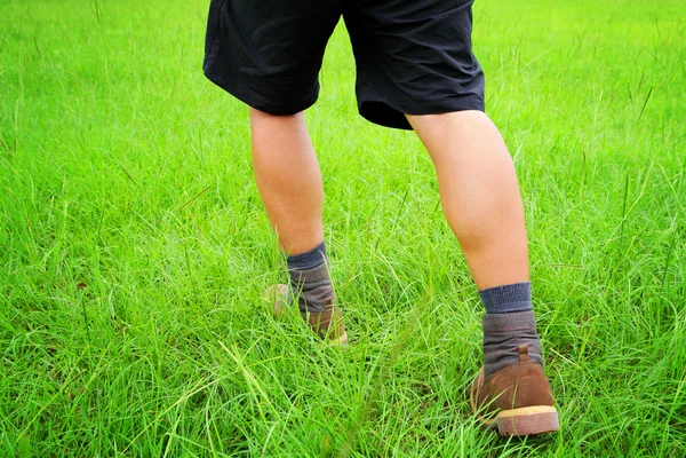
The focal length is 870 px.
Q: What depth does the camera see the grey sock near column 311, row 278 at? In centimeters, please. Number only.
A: 133.4
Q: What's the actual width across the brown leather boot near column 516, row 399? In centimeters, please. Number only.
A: 11.4
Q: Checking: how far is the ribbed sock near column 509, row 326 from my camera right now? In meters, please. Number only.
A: 1.123
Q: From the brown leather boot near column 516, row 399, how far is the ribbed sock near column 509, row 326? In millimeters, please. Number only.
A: 92
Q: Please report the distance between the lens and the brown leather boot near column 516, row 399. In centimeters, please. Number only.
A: 109.5
